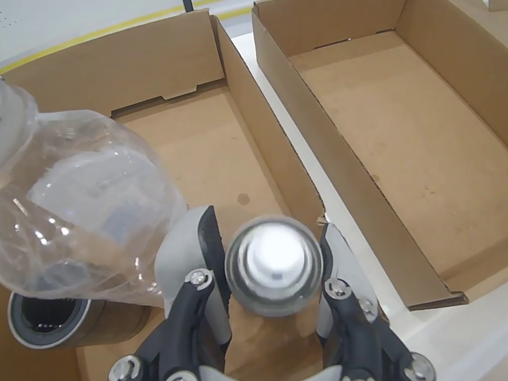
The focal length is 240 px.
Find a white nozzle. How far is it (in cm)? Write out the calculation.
Pixel: (273, 265)
Edge pixels: (224, 266), (322, 266)
Apparent span = 322 − 224 = 98 px
Real span ≈ 4.0 cm
Distance from the camera = focal length × real span / apparent span = 240 × 4.0 / 98 = 9.8 cm
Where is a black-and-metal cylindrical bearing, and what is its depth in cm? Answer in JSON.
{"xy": [49, 311], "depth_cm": 13.3}
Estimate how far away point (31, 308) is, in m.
0.128
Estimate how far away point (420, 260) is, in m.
0.145
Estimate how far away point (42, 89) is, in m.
0.215
